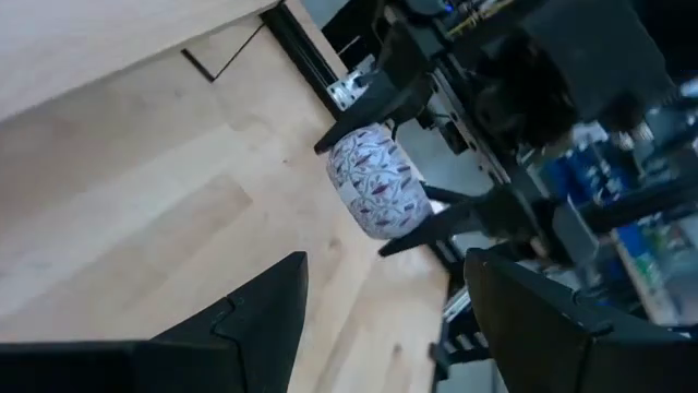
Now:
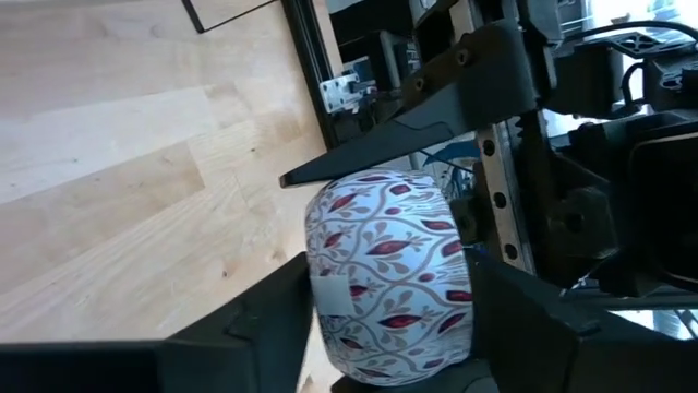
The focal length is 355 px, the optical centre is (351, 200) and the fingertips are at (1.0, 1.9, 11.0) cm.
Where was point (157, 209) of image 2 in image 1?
[222, 226]
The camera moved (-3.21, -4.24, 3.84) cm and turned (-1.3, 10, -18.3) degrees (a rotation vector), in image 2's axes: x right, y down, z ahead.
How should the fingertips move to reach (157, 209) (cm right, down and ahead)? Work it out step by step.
In image 1: (222, 226)
Lens distortion: small
With the camera's turn undone = (222, 226) rotated by (1.3, -10, 18.3) degrees = (147, 164)
Parallax in y = 164 - 209 = -45 px
Pixels from centre = 164 - 200 = -36 px
Depth = (focal length * move down - pixels from centre * move ahead) / parallax = (355 * (-4.24) - (-36) * 3.84) / (-45) = (-1505.2 - (-138.24)) / (-45) = -1366.96 / (-45) = 30.4 cm
Right of the camera ~ -16.8 cm
Down from the camera ~ 0.8 cm
From the fingertips = (right, down, depth) - fingertips = (-16.8, 0.8, 30.4) - (1.0, 1.9, 11.0) = (-17.8, -1.1, 19.4) cm
Between the fingers? no
